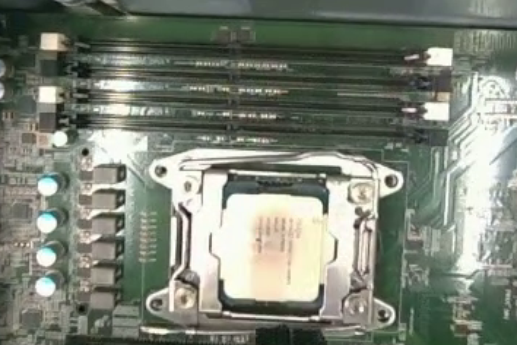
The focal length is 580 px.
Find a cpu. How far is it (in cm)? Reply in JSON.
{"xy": [270, 239], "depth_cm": 23.4}
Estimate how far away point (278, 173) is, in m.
0.236
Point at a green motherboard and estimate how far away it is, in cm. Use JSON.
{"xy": [489, 198], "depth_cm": 23.9}
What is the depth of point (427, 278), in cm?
24.2
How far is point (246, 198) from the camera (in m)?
0.234
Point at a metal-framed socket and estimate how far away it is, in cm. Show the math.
Position in the image: (171, 278)
Opposite edges: (170, 240), (379, 245)
Size in the image = sqrt((379 - 170)^2 + (245 - 240)^2) = 209 px
Real size: about 8.6 cm
Depth = focal length * real size / size in the image = 580 * 8.6 / 209 = 23.9 cm
